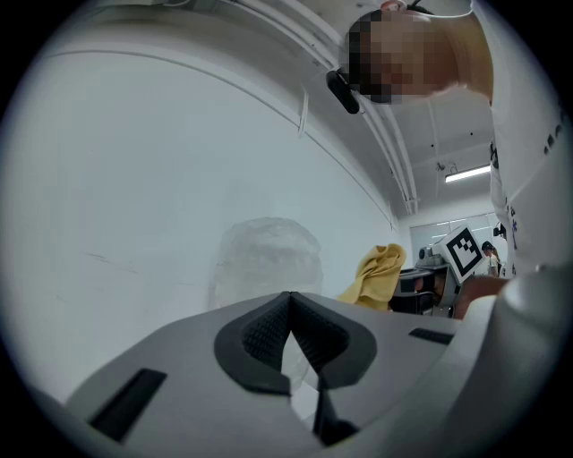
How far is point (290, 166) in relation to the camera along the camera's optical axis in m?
0.644

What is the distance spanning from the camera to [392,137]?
1.206 metres

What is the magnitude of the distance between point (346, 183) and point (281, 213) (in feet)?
2.525

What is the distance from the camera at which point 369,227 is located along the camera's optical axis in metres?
1.270

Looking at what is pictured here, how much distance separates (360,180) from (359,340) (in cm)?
157.0

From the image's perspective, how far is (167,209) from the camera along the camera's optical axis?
30.3cm

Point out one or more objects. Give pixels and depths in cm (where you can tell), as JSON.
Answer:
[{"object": "bottle", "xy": [268, 264], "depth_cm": 22.5}, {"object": "cloth", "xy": [377, 272]}]

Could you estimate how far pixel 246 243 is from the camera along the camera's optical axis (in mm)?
239

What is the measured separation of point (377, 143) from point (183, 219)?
2.321 meters

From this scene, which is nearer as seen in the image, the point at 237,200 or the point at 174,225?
the point at 174,225

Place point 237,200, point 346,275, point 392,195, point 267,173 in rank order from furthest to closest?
point 392,195 > point 346,275 > point 267,173 > point 237,200

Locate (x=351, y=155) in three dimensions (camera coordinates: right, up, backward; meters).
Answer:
(0.716, 0.807, -1.331)

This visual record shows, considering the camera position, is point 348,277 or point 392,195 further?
point 392,195

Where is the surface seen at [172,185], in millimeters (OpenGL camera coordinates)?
(-337, 121, -316)

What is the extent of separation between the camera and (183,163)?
34.1 cm

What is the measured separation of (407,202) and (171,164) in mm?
3707

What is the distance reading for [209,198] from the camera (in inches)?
15.21

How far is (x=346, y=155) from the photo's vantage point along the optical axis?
120.1 centimetres
